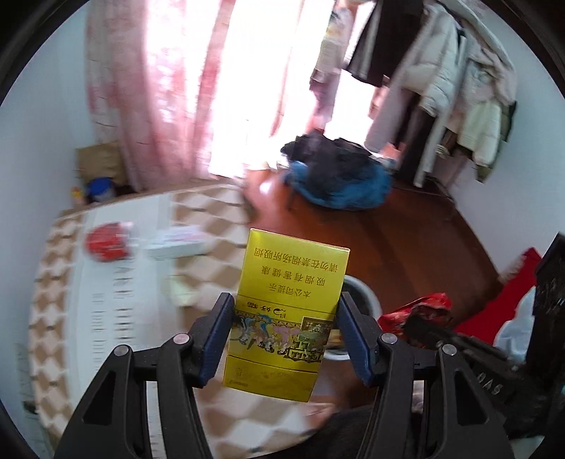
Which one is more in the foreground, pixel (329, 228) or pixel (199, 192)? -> Pixel (199, 192)
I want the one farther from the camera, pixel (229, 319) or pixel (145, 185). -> Pixel (145, 185)
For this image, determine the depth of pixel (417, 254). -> Approximately 111.5 centimeters
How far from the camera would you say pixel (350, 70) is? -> Approximately 71.3 centimeters
